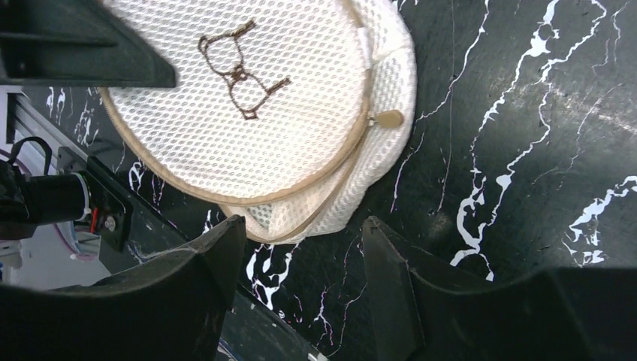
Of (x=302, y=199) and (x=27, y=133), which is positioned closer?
(x=302, y=199)

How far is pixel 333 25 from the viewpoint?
18.0 cm

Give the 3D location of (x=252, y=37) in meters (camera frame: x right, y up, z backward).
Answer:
(-0.038, 0.084, -0.185)

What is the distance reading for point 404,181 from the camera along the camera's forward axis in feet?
0.674

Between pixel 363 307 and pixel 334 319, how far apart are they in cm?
2.9

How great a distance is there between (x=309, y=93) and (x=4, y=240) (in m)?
0.405

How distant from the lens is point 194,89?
19.5 centimetres

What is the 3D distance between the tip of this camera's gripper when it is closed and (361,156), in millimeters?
71

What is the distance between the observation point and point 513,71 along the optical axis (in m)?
0.169

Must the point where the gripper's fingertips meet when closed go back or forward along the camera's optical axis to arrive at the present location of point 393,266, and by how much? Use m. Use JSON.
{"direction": "back", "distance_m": 0.062}

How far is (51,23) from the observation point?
16.8 centimetres

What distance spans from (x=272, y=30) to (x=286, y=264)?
172mm

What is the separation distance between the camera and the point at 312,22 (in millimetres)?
181

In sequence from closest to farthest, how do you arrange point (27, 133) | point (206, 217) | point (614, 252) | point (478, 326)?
point (478, 326)
point (614, 252)
point (206, 217)
point (27, 133)

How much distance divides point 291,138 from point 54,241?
0.547 meters

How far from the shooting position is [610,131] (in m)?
0.150

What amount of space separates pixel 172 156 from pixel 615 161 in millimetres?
238

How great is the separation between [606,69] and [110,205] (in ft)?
1.589

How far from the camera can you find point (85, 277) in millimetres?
479

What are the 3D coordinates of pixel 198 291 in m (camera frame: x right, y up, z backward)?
(-0.033, -0.029, -0.088)

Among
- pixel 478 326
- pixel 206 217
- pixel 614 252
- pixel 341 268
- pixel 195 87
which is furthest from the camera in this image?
pixel 206 217

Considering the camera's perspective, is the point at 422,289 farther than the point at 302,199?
No

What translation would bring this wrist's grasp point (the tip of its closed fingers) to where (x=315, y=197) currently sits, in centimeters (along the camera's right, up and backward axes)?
(0.5, 0.9, -6.2)

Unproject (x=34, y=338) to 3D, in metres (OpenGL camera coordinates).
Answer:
(-0.037, -0.020, -0.041)

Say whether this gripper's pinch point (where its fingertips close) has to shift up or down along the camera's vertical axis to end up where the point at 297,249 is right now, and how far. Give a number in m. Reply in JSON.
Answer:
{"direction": "down", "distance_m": 0.034}

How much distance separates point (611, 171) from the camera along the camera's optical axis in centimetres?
15.1

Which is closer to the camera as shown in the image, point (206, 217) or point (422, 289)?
point (422, 289)
